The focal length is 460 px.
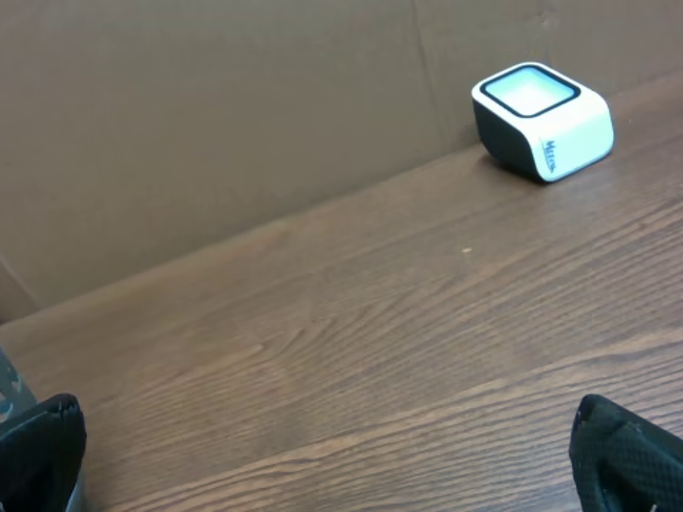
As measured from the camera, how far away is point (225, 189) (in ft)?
2.032

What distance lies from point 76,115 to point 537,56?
57.1 cm

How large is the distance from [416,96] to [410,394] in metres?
0.401

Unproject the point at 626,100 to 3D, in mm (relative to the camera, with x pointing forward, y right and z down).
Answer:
(564, 340, -186)

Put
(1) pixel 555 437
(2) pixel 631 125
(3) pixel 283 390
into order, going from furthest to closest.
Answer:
(2) pixel 631 125 → (3) pixel 283 390 → (1) pixel 555 437

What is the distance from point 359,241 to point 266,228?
16.4 centimetres

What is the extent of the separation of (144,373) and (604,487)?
423 millimetres

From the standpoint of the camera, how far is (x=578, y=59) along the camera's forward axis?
0.573m

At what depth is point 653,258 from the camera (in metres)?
0.335

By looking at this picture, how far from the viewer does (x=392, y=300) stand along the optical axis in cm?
39.3

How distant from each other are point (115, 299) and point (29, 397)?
0.353 meters

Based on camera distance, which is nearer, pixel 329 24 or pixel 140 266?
pixel 329 24

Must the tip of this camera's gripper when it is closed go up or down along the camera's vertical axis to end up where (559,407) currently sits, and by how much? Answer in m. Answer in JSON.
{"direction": "down", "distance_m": 0.051}

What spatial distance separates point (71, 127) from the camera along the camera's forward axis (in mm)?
563

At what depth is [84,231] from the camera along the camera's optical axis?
635 millimetres

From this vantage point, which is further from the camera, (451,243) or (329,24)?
(329,24)

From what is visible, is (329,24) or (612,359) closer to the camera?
(612,359)

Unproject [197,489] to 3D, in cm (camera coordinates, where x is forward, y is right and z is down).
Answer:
(29.5, -9.4, 15.3)

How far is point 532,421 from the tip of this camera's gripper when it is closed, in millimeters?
208

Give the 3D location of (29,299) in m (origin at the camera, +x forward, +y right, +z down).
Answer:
(0.685, -0.481, 0.067)

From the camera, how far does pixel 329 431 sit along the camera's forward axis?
300 mm

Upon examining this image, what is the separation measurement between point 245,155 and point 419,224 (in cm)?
25.4

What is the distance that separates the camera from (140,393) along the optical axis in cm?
40.1

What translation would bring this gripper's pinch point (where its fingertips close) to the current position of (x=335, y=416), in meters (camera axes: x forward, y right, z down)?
(0.215, 0.001, 0.074)

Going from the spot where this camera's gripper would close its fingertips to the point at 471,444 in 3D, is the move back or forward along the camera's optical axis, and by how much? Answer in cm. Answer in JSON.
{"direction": "forward", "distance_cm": 16.6}

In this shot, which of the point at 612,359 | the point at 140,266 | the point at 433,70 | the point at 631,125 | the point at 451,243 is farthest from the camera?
the point at 140,266

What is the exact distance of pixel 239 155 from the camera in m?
0.598
